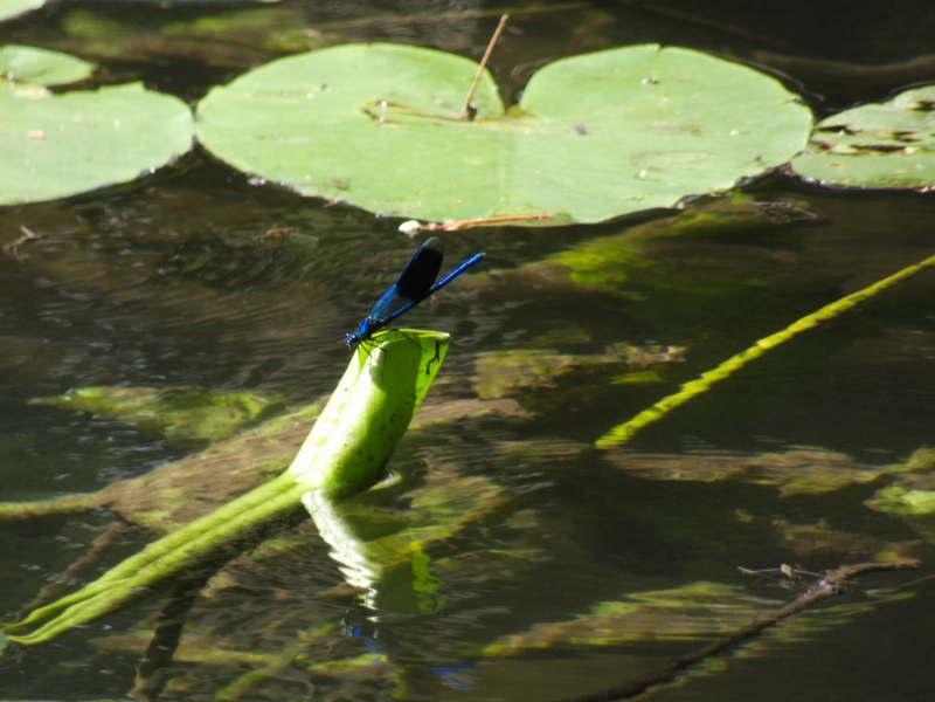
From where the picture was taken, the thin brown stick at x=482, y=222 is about 47 centimetres away.
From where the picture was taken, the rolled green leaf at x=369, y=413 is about 32 centimetres away.
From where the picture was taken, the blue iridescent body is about 36 centimetres away.
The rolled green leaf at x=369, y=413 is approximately 2 centimetres in width.
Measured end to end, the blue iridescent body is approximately 4 centimetres.
